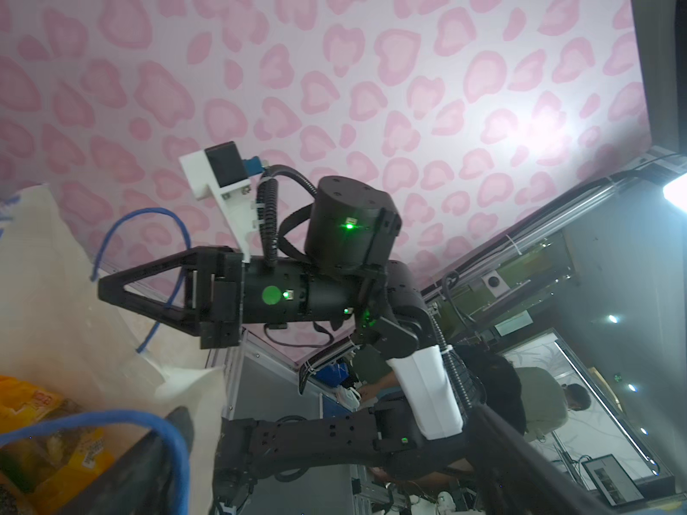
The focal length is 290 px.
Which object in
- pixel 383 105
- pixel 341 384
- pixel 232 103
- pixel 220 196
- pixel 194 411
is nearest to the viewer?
pixel 194 411

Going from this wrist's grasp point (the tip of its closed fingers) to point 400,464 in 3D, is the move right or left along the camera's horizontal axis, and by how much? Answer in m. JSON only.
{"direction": "right", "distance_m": 0.082}

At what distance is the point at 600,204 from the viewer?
2.029ft

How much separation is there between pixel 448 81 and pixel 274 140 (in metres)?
0.309

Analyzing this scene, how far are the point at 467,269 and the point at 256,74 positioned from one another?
0.569 metres

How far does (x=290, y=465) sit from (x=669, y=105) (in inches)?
33.14

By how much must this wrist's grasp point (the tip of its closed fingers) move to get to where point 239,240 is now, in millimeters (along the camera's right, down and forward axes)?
(-78, -63, 134)

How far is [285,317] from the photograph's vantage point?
9.71 inches

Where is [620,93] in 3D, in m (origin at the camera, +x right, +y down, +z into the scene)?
(0.484, -0.269, 0.534)

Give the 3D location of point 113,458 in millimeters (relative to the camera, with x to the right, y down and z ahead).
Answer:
(-220, 180, 263)

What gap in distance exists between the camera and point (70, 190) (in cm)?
50.2

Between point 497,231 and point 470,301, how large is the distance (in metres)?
0.162

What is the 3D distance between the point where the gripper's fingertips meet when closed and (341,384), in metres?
0.954

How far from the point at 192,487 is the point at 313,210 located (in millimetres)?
197

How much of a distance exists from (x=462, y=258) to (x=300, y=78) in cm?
51.5

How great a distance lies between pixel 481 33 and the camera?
0.459 metres

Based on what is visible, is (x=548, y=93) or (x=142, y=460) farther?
(x=548, y=93)

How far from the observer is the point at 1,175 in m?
0.470

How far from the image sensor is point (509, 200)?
635 mm

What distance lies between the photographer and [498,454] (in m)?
0.079

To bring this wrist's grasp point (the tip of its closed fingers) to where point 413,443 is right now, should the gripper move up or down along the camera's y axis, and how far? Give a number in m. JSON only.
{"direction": "down", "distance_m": 0.186}

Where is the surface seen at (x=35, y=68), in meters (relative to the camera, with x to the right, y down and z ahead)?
(-0.452, -0.260, 0.397)

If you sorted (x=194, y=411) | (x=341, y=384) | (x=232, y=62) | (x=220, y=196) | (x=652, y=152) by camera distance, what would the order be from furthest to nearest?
(x=341, y=384), (x=652, y=152), (x=232, y=62), (x=220, y=196), (x=194, y=411)

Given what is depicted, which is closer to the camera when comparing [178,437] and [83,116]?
[178,437]

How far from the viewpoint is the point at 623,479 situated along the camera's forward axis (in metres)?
2.187

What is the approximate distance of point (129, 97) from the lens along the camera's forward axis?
1.428 feet

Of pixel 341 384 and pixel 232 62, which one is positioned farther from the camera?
pixel 341 384
